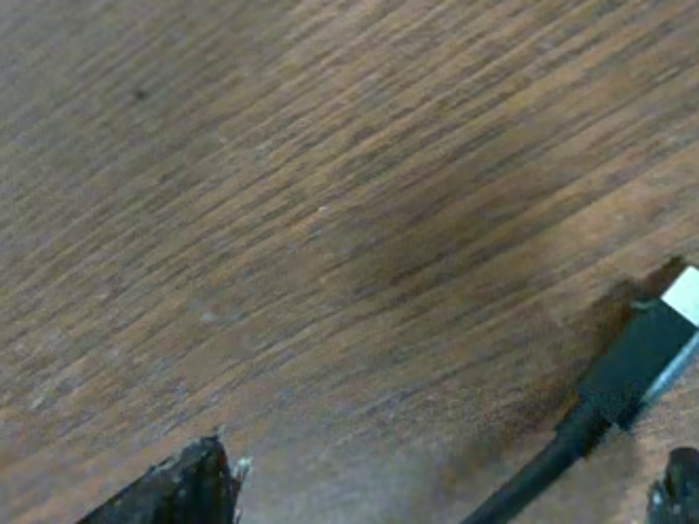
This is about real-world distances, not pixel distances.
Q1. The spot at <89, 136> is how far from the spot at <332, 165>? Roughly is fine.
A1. 0.05 meters

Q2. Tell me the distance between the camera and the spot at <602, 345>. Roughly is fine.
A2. 0.11 meters

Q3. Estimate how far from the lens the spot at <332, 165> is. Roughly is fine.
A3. 0.12 meters

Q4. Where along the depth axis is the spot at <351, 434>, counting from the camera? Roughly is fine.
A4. 0.13 meters

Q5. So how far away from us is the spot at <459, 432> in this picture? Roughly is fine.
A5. 0.12 meters

